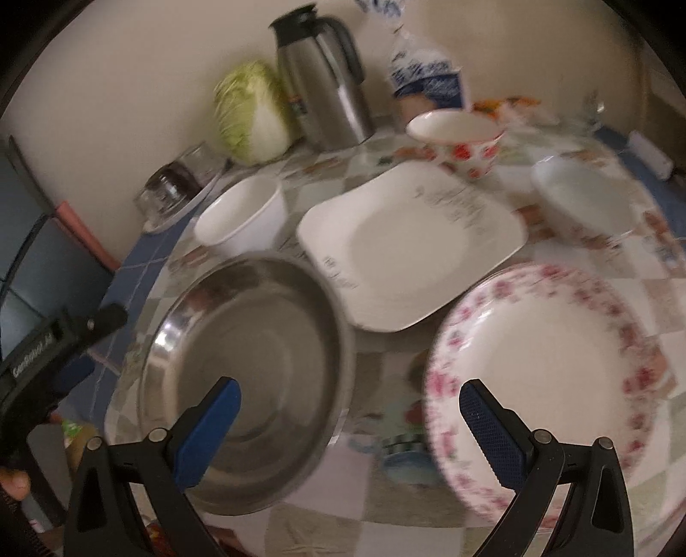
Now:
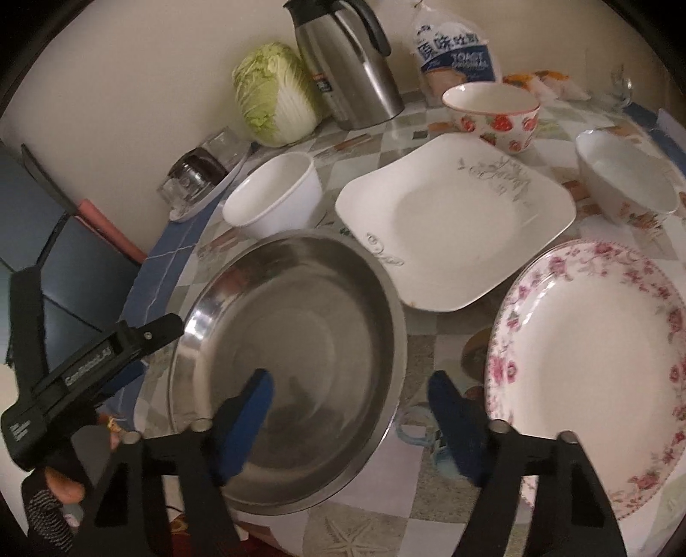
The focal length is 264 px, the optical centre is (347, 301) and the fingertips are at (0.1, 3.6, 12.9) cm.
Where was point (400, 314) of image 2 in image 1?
[348, 334]
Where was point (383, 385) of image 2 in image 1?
[332, 397]
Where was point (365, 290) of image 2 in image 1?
[321, 310]
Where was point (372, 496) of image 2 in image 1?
[326, 500]
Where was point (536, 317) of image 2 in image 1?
[479, 336]
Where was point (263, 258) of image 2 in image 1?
[229, 277]
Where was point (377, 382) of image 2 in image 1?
[329, 395]
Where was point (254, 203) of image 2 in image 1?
[224, 224]
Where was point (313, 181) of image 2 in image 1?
[280, 204]
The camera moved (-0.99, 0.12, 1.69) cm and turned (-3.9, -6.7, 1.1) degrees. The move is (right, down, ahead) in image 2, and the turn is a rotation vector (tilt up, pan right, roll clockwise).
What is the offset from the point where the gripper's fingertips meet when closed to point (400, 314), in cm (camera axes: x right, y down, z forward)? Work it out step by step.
In image 1: (348, 334)
Lens distortion: small
Without the rotation = (348, 334) rotated by (3.9, 6.7, -1.1) degrees = (379, 316)
Disparity in x = 379 - 400 = -21 px
Pixels from centre = 379 - 347 = 32 px
Depth = (focal length × move right - pixels from centre × move ahead) / disparity = (264 × (-0.99) - 32 × 1.69) / (-21) = (-261.36 - 54.08) / (-21) = -315.44 / (-21) = 15.0 cm
Right of the camera = (x - centre x) × depth / focal length = (400 - 347) × 15.0 / 264 = 3.0 cm
Down from the camera = (y - centre y) × depth / focal length = (314 - 301) × 15.0 / 264 = 0.7 cm
Offset = (right, down, depth) - fingertips = (3.0, 0.7, 15.0) - (0.1, 3.6, 12.9) = (2.9, -2.9, 2.1) cm
Would closing now pinch that exact spot? no
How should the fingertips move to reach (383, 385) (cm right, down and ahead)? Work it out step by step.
In image 1: (332, 397)
Lens distortion: too large to triangulate
Depth by eye ≈ 15.3 cm
Right of the camera ≈ 2.1 cm
Down from the camera ≈ 5.1 cm
Offset = (right, down, depth) - fingertips = (2.1, 5.1, 15.3) - (0.1, 3.6, 12.9) = (2.0, 1.5, 2.4) cm
Would closing now pinch that exact spot? no
